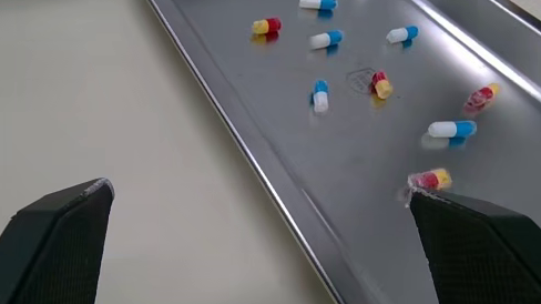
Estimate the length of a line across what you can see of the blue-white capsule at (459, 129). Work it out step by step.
Physical size ≈ 2.3 cm
Edge pixels: (428, 129), (476, 129)
Size in pixels = 476 − 428 = 48 px
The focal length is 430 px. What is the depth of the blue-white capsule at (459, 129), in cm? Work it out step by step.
Depth = focal length × physical size ÷ size in pixels = 430 × 2.3 ÷ 48 = 20.6 cm
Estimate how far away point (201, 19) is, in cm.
25.6
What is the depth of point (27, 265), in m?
0.062
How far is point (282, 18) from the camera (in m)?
0.266
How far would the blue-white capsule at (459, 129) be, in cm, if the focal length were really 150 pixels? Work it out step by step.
Depth = focal length × physical size ÷ size in pixels = 150 × 2.3 ÷ 48 = 7.2 cm
